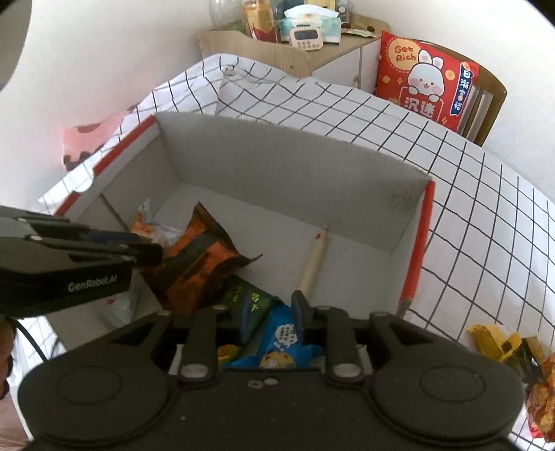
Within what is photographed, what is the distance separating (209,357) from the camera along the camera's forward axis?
6.1cm

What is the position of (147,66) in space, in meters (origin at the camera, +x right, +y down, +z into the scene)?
(-0.309, -0.420, 0.481)

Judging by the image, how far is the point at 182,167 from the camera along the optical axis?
29.2 centimetres

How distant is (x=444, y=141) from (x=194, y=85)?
1.497 feet

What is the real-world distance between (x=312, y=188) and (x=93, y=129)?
52.3 cm

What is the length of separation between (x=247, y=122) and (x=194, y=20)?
58.3 centimetres

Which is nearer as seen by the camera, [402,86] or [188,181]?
[188,181]

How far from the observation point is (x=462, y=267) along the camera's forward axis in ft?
0.729

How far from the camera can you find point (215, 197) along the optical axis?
0.982ft

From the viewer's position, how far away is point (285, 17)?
511mm

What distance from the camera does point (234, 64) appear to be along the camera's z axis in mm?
449

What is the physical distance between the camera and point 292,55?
436 mm

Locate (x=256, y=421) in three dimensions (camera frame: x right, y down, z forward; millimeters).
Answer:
(-3, 37, 41)

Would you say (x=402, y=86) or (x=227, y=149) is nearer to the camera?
(x=227, y=149)

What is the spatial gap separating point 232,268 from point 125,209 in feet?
0.464

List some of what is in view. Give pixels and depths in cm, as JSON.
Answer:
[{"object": "blue packet", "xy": [281, 343], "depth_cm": 17.6}]

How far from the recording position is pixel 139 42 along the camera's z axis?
16.56 inches

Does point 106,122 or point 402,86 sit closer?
point 106,122
